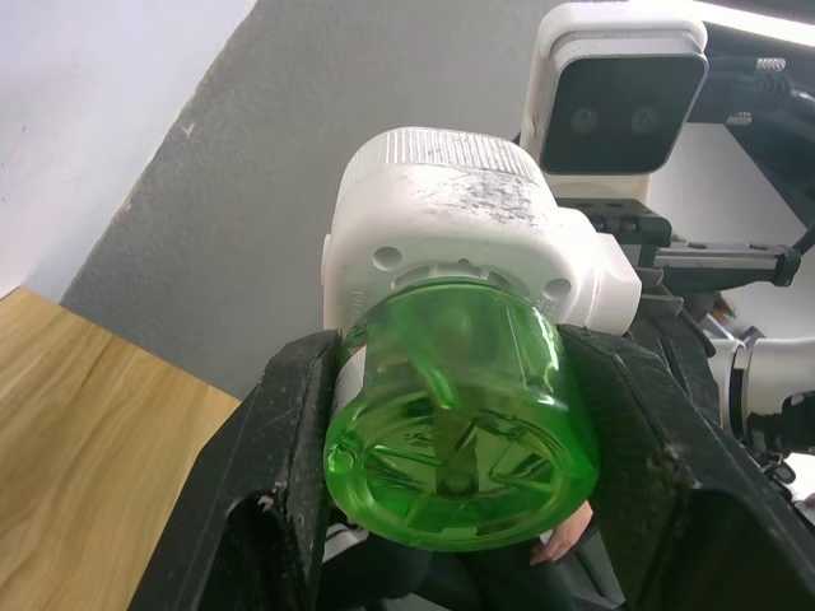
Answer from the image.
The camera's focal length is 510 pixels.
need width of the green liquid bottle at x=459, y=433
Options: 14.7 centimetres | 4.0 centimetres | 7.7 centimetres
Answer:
4.0 centimetres
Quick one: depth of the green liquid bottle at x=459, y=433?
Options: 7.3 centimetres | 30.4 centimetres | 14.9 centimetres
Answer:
7.3 centimetres
